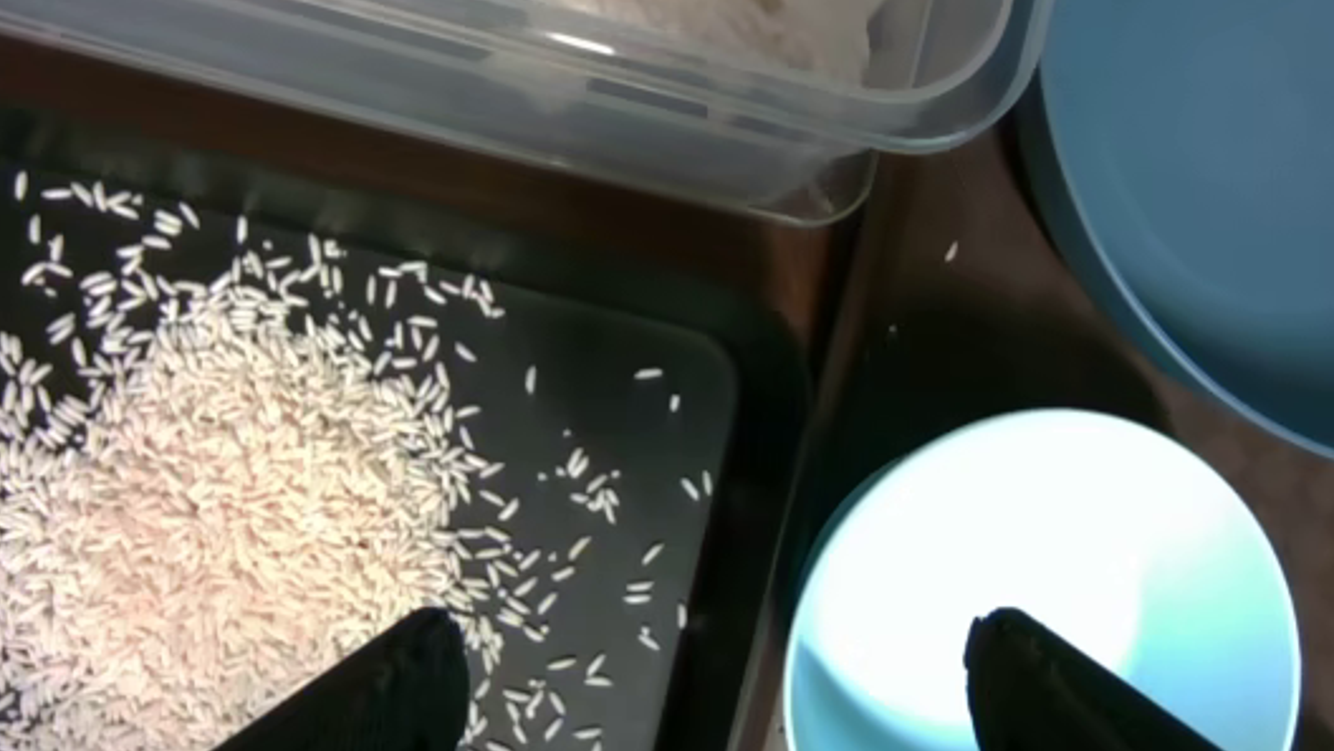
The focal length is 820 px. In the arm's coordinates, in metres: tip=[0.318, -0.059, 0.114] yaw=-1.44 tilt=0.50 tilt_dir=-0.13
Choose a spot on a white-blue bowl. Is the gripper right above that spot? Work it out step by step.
White-blue bowl: at (1052, 514)
Where the gripper would land: (645, 505)
Error right in the image ~ 0.108 m
Error up in the image ~ -0.003 m
Image right, in the arm's axes = (cos(yaw), sin(yaw)) = (cos(-1.44), sin(-1.44)) = (0.130, -0.991)
Image up, in the arm's axes = (-sin(yaw), cos(yaw)) = (0.991, 0.130)
Move = error right * image right + error up * image up = 0.108 * (0.130, -0.991) + (-0.003) * (0.991, 0.130) = (0.011, -0.107) m
Goal = tip + move = (0.318, -0.059) + (0.011, -0.107) = (0.329, -0.166) m
Distance to move = sqrt(0.011**2 + (-0.107)**2) = 0.108 m
Lined up (within 0.02 m)? 0.108 >= 0.02, so no
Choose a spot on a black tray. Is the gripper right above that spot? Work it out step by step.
Black tray: at (648, 312)
Where the gripper would land: (645, 505)
Error right in the image ~ 0.000 m
Error up in the image ~ 0.049 m
Image right, in the arm's axes = (cos(yaw), sin(yaw)) = (cos(-1.44), sin(-1.44)) = (0.130, -0.991)
Image up, in the arm's axes = (-sin(yaw), cos(yaw)) = (0.991, 0.130)
Move = error right * image right + error up * image up = 0.000 * (0.130, -0.991) + 0.049 * (0.991, 0.130) = (0.049, 0.006) m
Goal = tip + move = (0.318, -0.059) + (0.049, 0.006) = (0.367, -0.053) m
Distance to move = sqrt(0.049**2 + 0.006**2) = 0.049 m
Lined up (within 0.02 m)? 0.049 >= 0.02, so no
